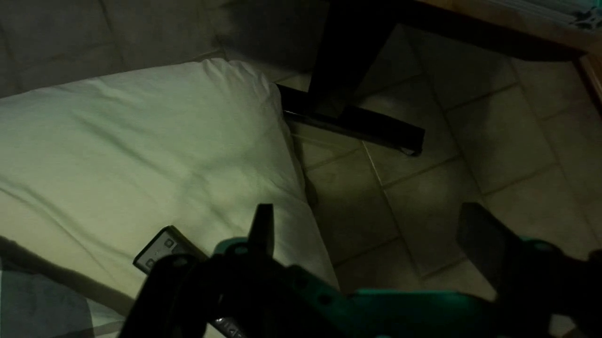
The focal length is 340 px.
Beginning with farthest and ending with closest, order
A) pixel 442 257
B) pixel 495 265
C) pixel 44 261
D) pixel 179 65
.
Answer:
pixel 442 257
pixel 179 65
pixel 44 261
pixel 495 265

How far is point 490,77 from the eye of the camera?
1.194m

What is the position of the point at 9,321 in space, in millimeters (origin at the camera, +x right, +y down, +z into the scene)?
(-233, 120, 274)

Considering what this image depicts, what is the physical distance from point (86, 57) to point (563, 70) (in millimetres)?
1621

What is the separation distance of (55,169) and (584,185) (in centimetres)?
146.6

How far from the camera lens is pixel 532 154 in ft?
3.845

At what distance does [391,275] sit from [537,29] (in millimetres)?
824

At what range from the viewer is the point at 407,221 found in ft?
3.613

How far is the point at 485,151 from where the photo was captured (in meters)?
1.157

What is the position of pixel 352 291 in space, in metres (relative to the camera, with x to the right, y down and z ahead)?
(0.149, 0.372, 1.057)

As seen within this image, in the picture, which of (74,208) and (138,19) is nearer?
(74,208)

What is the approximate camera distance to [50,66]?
1091 millimetres

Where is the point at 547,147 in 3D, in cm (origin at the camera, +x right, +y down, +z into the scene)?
(83.5, -8.0, 118.1)

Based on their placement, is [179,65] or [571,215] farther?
[571,215]

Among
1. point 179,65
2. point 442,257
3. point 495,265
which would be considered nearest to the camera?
point 495,265

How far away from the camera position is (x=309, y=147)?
1112 mm

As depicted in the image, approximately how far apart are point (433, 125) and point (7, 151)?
109.1 cm

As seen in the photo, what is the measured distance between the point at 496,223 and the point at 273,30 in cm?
116.2

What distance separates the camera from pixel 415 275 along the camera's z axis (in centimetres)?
108.2

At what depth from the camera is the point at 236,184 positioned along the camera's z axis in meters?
0.413

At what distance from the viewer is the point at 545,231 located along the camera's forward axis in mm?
1144

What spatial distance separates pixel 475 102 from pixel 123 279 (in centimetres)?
117.5

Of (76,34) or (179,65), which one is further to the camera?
(76,34)
